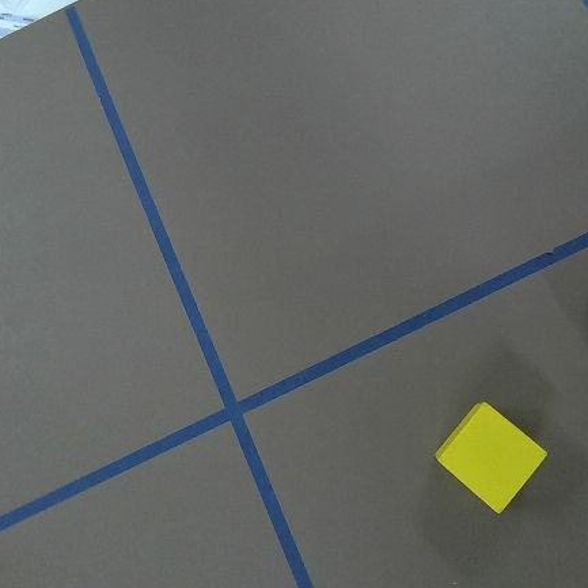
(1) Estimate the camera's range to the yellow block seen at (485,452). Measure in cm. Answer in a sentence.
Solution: Measured from the camera, the yellow block seen at (485,452) is 40.3 cm away.
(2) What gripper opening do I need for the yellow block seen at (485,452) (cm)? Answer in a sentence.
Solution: The span of the yellow block seen at (485,452) from edge to edge is 5.2 cm.
